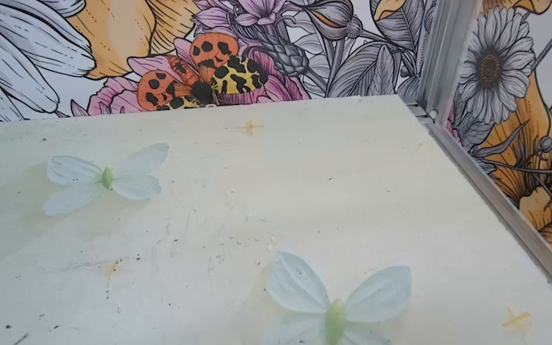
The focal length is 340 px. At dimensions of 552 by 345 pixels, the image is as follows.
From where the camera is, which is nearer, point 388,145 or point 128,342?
point 128,342

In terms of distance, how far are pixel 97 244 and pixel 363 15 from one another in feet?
1.18

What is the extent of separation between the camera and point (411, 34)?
43.5cm

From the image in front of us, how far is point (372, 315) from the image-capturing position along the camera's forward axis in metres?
0.22

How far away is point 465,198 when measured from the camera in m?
0.29

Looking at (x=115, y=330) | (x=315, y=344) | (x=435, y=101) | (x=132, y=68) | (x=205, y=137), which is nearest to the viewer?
(x=315, y=344)

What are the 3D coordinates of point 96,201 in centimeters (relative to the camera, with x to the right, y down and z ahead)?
(-14.8, 2.5, 32.2)

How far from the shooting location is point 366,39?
0.43 metres

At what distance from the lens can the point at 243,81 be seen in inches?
17.84

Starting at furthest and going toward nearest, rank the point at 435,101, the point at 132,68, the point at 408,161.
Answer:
the point at 435,101
the point at 132,68
the point at 408,161

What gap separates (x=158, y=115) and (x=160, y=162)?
8.4 cm

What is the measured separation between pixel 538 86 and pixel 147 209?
1.248 feet

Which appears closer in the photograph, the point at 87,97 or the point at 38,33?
the point at 38,33

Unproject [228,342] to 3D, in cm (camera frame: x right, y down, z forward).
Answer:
(-2.8, 10.0, 21.6)

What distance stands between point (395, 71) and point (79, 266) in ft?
1.35

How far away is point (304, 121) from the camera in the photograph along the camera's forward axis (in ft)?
1.33

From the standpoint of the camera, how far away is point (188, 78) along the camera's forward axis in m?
0.44

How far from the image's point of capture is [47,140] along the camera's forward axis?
1.289ft

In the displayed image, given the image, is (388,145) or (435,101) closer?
(388,145)

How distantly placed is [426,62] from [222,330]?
0.41 meters

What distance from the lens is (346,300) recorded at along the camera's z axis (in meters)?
0.23

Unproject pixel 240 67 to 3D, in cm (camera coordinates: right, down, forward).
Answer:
(-3.9, -11.8, 44.2)

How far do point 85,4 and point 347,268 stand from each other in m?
0.36
